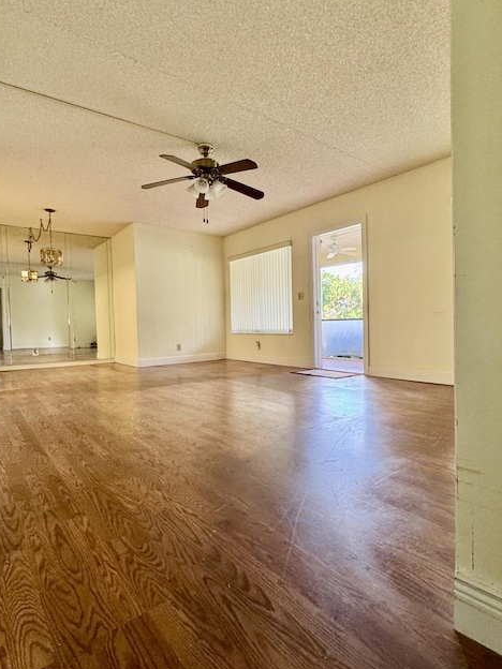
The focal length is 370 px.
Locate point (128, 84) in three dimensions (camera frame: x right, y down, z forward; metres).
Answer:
(-0.88, -1.83, 2.78)

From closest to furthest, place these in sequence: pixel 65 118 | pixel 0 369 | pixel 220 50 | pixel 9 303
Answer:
pixel 220 50
pixel 65 118
pixel 0 369
pixel 9 303

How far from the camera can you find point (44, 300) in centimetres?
1053

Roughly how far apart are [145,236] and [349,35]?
17.3ft

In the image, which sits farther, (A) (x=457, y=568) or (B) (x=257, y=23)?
(B) (x=257, y=23)

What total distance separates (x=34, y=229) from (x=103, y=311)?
2.00m

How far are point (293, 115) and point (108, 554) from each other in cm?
338

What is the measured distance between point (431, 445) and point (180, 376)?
3969mm

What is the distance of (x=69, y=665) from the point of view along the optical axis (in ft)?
2.72

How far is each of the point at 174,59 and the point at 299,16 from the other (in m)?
0.88

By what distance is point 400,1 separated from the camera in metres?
1.98

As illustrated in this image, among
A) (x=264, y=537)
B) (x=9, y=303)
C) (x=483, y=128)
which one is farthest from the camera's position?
(x=9, y=303)

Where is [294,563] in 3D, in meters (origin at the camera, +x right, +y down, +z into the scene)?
(0.14, 0.70, 1.13)

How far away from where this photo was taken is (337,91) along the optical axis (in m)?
2.82

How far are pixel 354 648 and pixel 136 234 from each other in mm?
6826

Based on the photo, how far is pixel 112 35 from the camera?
90.7 inches

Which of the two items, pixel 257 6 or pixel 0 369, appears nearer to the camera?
pixel 257 6

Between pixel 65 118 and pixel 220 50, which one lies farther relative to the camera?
pixel 65 118

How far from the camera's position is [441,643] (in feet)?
2.63

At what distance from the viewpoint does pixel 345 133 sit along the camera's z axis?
3518mm

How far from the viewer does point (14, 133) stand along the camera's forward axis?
11.6 feet

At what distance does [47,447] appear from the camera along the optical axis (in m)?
2.42

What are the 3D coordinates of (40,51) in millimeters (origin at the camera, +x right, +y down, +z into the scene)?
(-1330, -1804, 2468)
